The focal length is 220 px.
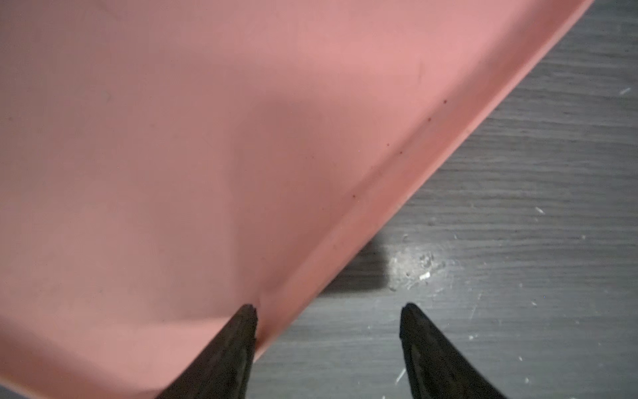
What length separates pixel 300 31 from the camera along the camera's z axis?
7.9 cm

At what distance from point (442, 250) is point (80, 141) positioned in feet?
0.499

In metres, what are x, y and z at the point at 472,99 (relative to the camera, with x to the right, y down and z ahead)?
(0.055, -0.032, 0.084)

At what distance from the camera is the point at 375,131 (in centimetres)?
8.9

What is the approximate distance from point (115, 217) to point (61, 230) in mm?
21

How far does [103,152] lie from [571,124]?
187mm

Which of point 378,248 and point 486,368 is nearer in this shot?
point 378,248

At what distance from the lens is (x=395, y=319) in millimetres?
112

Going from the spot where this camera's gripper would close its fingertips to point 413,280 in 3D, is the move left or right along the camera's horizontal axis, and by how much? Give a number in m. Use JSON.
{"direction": "right", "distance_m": 0.042}

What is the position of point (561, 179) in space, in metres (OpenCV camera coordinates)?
(0.105, -0.004, 0.100)

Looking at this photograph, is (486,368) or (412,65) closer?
(412,65)

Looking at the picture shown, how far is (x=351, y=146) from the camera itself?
0.090m

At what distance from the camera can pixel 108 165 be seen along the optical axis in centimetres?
8.4

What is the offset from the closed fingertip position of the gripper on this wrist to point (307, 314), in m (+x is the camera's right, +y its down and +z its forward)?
(-0.009, 0.005, 0.014)

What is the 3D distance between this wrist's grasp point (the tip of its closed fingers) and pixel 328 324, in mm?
19

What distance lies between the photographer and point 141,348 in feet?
0.340

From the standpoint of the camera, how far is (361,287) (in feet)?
0.349

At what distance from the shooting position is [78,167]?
0.084 metres

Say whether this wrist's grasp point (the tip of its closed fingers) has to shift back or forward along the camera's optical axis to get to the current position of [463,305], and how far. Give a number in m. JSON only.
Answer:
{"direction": "forward", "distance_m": 0.019}

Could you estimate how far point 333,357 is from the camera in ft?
0.377

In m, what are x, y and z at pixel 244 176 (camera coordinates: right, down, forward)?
(-0.033, -0.005, 0.090)

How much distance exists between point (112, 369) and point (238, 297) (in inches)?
2.69

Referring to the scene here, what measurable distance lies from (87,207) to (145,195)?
0.022 m

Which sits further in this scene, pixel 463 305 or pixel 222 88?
pixel 463 305

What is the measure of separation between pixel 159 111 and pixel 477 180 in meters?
0.130
